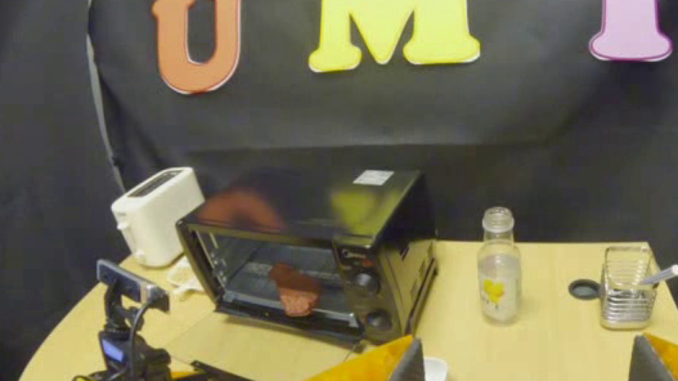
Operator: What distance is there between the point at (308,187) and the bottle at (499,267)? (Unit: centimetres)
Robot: 33.0
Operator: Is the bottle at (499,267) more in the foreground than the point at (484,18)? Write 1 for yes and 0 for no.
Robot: 1
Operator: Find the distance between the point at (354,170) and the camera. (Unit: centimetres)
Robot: 70.3
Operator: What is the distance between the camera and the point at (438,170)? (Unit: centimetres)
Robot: 82.3
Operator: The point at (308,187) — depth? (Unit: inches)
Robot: 26.3
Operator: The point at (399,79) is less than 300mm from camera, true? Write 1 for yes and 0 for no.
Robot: 0
